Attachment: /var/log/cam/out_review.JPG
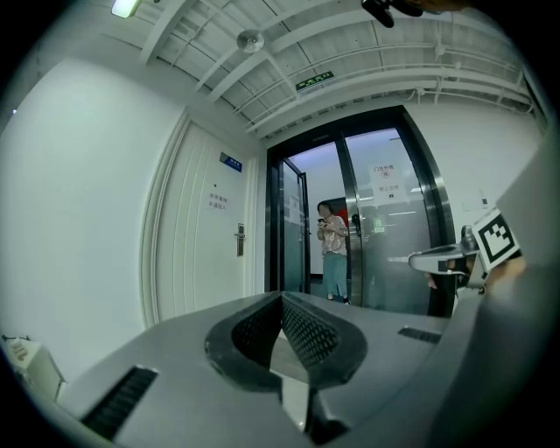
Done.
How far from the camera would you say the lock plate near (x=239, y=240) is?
about 1.31 meters
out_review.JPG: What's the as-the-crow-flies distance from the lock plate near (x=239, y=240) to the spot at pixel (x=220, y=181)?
about 0.61 meters
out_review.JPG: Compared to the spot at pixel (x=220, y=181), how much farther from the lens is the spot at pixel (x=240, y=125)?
about 0.25 meters
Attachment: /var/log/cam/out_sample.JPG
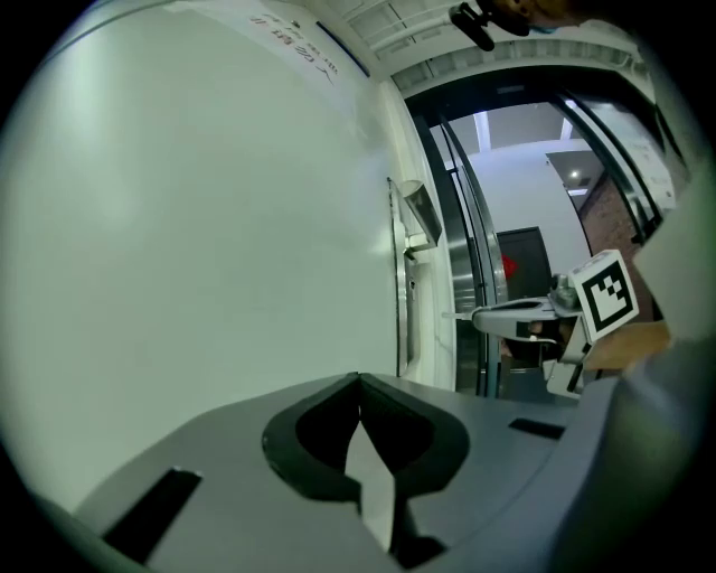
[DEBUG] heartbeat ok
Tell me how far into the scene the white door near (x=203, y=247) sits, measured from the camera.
about 0.06 meters
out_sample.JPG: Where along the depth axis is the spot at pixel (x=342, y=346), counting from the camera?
about 0.14 meters
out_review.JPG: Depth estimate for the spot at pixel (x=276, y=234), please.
about 1.58 meters
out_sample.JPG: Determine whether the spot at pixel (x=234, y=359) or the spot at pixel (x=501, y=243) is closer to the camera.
the spot at pixel (x=234, y=359)
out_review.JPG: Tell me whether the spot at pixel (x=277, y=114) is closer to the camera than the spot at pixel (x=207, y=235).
no
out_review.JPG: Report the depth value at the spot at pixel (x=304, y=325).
about 0.07 meters
